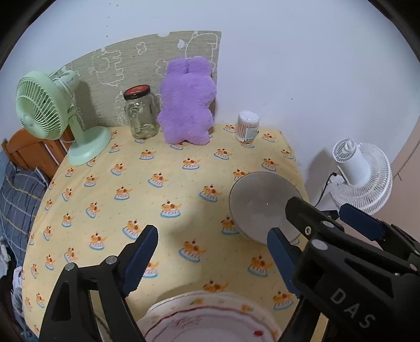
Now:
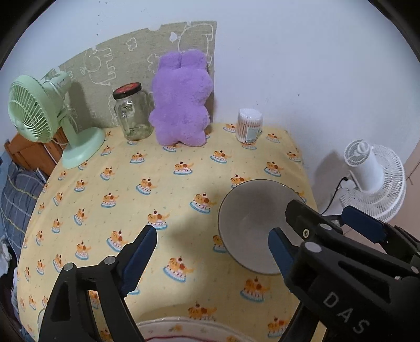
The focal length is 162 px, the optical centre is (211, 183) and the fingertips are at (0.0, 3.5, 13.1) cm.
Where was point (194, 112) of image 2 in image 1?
[200, 114]
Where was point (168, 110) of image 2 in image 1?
[176, 112]
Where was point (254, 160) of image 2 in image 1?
[253, 157]
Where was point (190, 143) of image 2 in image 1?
[196, 141]
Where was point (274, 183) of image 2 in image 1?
[273, 175]
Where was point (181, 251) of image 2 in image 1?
[194, 235]
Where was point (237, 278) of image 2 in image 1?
[244, 256]
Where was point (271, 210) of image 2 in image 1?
[272, 197]
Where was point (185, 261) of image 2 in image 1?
[199, 243]
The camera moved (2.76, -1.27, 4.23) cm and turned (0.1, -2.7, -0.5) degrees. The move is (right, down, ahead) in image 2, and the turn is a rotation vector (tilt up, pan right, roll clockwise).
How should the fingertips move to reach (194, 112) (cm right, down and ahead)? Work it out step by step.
In image 1: (200, 114)
Lens distortion: too large to triangulate
Depth by eye ~ 29.8 cm
Right of the camera ~ -3.4 cm
Down from the camera ~ -14.0 cm
From the fingertips = (right, down, depth) - fingertips = (-3.4, -14.0, 29.8) - (0.0, 3.5, 13.1) = (-3.4, -17.5, 16.7) cm
Between the fingers? no
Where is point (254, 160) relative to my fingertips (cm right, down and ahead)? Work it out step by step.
In image 1: (253, 157)
Lens distortion: small
With the camera's turn undone = (253, 157) rotated by (-0.1, 2.7, 0.5) degrees = (261, 157)
Parallax in x = 261 - 254 = 7 px, too small to triangulate
Depth by eye ~ 33.5 cm
Right of the camera ~ 9.2 cm
Down from the camera ~ -4.9 cm
From the fingertips = (right, down, depth) - fingertips = (9.2, -4.9, 33.5) - (0.0, 3.5, 13.1) = (9.2, -8.4, 20.4) cm
Between the fingers? no
